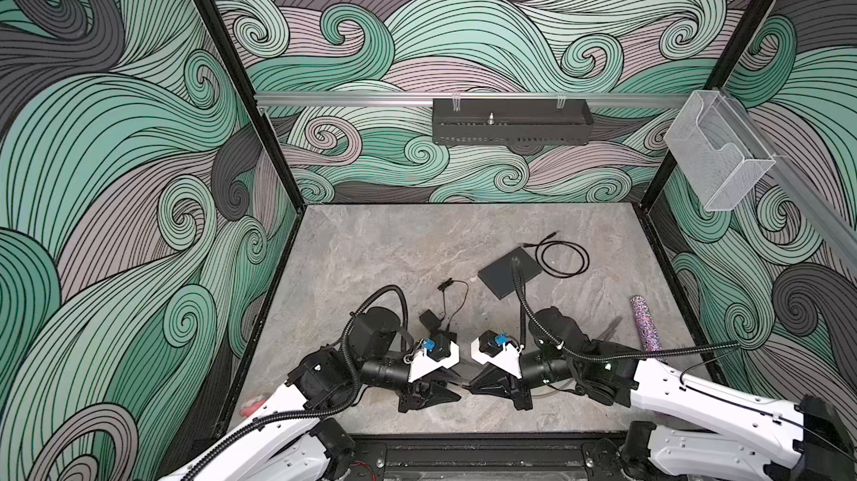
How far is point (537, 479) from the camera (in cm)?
73.4
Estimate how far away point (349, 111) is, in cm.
103.1
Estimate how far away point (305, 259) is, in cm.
109.7
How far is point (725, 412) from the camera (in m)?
0.455
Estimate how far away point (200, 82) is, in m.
0.812
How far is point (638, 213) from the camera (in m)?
1.267
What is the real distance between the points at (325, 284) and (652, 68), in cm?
105.4
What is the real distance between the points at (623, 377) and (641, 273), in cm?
63.7
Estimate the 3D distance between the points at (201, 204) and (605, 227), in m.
1.123
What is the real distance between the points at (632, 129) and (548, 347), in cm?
81.0
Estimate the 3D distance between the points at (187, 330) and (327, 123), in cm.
63.3
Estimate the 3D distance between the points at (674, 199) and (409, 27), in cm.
93.0
